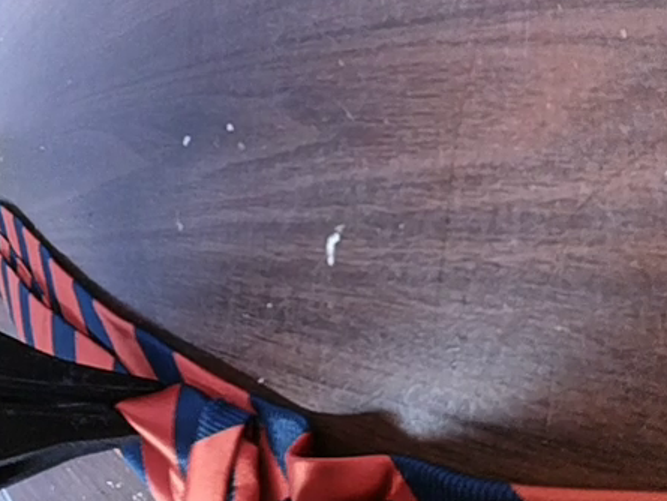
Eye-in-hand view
Order the surface at 297,399 and the surface at 456,432 by distance to the camera: which is closest? Answer in a sentence. Answer: The surface at 456,432 is the nearer one.
Estimate depth: the surface at 594,401. I need it in cm. Answer in a sentence. Answer: I'd say 7.2 cm.
Do you think the surface at 438,258 or the surface at 251,47 is closer to the camera? Tell me briefly. Answer: Should be the surface at 438,258.
Give me the range from the camera to the surface at 640,344. I need it in cm. Tell me briefly. Answer: Estimated at 6.7 cm.
What's the range from the camera to the surface at 332,3, in cm? Answer in a sentence. Answer: The depth is 10.9 cm.
How much distance lies between the surface at 438,258 and the surface at 456,432, point to point, in cm? Answer in a sentence. Answer: That's roughly 3.2 cm.
What distance is there between the surface at 297,399 and the surface at 594,401, in cm? Answer in a sentence. Answer: My estimate is 6.7 cm.
